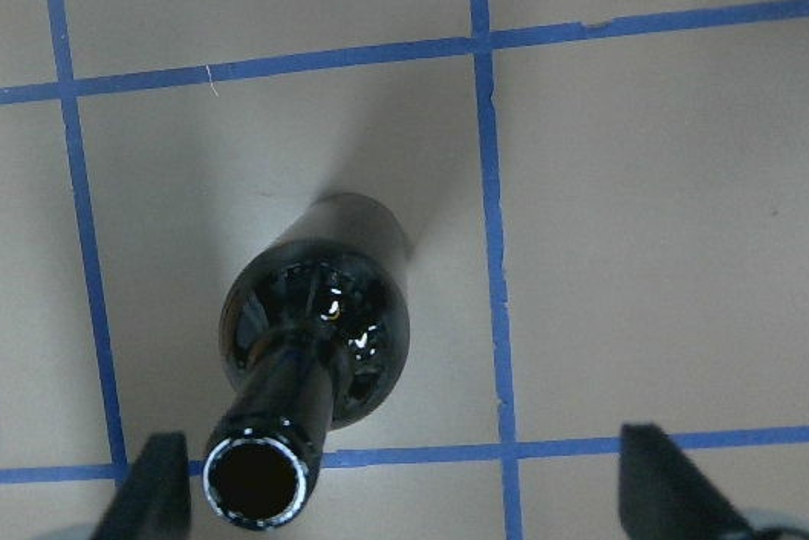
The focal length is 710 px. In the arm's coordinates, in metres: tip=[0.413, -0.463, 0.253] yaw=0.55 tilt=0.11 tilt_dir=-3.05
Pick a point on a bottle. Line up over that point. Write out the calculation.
Bottle: at (314, 320)
Going straight down, the gripper lands at: (407, 319)
Error right in the picture: about -0.031 m
Error up in the picture: about 0.006 m
Picture right, in the arm's axes = (cos(yaw), sin(yaw)) = (cos(0.55), sin(0.55)) = (0.853, 0.523)
Picture up, in the arm's axes = (-sin(yaw), cos(yaw)) = (-0.523, 0.853)
Move = error right * picture right + error up * picture up = -0.031 * (0.853, 0.523) + 0.006 * (-0.523, 0.853) = (-0.030, -0.011) m
Goal = tip + move = (0.413, -0.463) + (-0.030, -0.011) = (0.383, -0.474) m
Length of the move = sqrt((-0.030)^2 + (-0.011)^2) = 0.032 m
Already lined up (within 0.02 m)? 0.032 >= 0.02, so no
